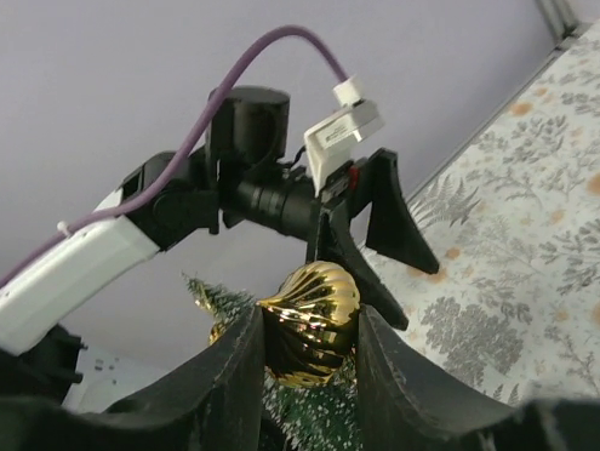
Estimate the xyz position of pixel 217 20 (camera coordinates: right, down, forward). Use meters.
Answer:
(-0.115, -0.286, 0.682)

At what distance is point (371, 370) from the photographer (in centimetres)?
8.9

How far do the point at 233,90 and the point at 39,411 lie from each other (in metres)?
0.401

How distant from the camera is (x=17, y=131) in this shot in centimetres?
67.2

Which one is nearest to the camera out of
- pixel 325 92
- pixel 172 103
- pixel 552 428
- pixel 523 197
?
pixel 552 428

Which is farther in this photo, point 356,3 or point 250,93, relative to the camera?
point 356,3

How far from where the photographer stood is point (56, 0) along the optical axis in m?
0.619

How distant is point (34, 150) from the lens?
2.260 feet

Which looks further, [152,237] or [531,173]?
[531,173]

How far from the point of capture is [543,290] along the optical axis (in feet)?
1.814

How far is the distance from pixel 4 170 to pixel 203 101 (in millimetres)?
299

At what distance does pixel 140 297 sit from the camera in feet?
2.773

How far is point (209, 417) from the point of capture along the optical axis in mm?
62

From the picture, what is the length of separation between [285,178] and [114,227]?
5.97 inches

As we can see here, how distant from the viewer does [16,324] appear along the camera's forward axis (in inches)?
17.05

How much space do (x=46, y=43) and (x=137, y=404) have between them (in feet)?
2.271

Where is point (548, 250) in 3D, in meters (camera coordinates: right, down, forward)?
(0.310, 0.031, 0.579)

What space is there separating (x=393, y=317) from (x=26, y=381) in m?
0.353

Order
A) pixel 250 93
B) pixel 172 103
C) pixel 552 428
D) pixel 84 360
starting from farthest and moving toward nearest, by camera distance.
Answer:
1. pixel 172 103
2. pixel 84 360
3. pixel 250 93
4. pixel 552 428

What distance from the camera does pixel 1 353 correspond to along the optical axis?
17.20 inches

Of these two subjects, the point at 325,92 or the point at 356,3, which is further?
the point at 325,92

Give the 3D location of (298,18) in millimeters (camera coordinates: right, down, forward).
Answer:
(-1, -302, 712)

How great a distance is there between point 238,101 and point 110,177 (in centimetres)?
42.3
